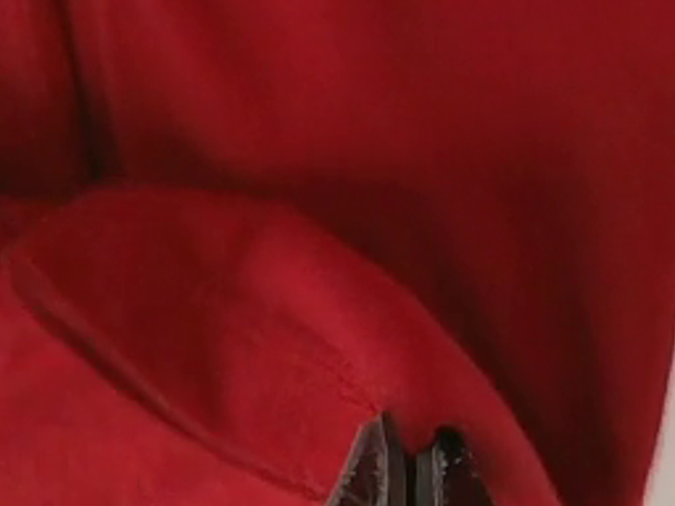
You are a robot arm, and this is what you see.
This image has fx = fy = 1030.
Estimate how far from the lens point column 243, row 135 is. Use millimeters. About 204 millimeters.
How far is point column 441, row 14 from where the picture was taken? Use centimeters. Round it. About 18 centimeters.
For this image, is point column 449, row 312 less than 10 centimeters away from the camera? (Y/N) N
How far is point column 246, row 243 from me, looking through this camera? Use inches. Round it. I'd estimate 8 inches.
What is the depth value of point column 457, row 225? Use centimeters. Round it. 20 centimeters, roughly.
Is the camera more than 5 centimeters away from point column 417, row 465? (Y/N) Y
